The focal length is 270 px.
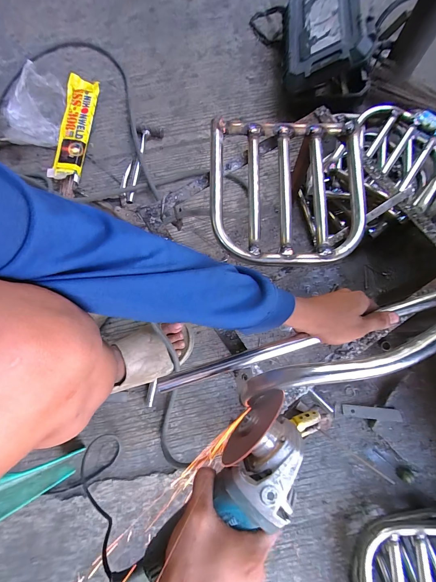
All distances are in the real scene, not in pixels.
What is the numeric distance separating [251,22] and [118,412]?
50.65 inches

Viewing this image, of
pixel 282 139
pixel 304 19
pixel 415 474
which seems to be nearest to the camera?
pixel 282 139

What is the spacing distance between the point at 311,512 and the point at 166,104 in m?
1.16

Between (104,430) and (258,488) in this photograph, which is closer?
(258,488)

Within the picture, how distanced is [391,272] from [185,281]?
64.4 centimetres

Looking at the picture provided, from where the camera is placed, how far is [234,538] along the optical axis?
0.856ft

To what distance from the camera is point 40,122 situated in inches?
29.33

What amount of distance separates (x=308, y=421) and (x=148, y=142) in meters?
0.86

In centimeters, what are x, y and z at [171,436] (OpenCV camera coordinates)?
(-10.8, 33.7, 61.7)

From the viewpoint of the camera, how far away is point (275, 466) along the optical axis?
25.9 cm

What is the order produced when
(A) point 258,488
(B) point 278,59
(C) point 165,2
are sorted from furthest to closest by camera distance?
(C) point 165,2
(B) point 278,59
(A) point 258,488

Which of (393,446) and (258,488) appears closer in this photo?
(258,488)

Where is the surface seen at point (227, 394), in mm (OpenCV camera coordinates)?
(23, 247, 639)

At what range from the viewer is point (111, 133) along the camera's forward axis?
2.658 feet

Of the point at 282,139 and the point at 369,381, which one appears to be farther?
the point at 369,381

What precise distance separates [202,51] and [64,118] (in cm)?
49.6

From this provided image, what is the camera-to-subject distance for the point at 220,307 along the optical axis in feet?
0.91

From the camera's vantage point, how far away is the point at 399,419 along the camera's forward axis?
1.956ft

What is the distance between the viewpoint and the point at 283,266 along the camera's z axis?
16.01 inches

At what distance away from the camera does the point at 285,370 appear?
28.8 cm

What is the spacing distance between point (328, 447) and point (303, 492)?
109 millimetres

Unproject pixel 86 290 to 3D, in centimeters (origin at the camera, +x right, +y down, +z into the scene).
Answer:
(-10.9, 0.0, 22.1)

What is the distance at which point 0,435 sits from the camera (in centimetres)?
16.3
